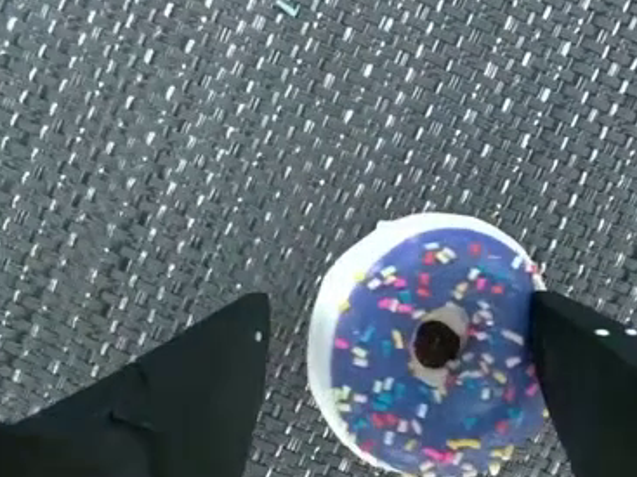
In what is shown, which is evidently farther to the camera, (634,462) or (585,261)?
(585,261)

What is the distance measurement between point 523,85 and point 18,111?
0.338ft

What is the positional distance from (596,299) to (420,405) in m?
0.045

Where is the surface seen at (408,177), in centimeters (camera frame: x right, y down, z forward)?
(1.9, -1.2, 11.4)

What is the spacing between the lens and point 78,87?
0.382 feet

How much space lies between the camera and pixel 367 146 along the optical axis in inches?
4.48

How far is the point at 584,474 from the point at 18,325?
11.1 centimetres

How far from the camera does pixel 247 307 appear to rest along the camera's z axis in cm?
9.8

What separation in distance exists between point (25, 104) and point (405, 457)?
0.101 m

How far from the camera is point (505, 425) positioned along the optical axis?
99 millimetres

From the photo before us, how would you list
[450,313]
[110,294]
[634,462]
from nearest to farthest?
1. [634,462]
2. [450,313]
3. [110,294]

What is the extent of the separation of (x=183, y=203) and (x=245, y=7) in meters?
0.042

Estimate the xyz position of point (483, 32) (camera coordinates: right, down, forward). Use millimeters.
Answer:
(33, -42, 111)

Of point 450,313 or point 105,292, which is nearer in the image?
point 450,313

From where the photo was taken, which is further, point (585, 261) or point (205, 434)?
point (585, 261)

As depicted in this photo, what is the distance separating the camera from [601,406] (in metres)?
0.079

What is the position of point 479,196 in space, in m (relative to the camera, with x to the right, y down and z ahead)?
(0.033, -0.009, 0.113)

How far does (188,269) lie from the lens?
4.64 inches

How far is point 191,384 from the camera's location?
2.82 inches

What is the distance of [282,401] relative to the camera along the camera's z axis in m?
0.119

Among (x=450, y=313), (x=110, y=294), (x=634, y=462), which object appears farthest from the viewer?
(x=110, y=294)

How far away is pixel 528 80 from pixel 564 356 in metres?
0.056

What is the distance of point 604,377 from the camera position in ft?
0.255
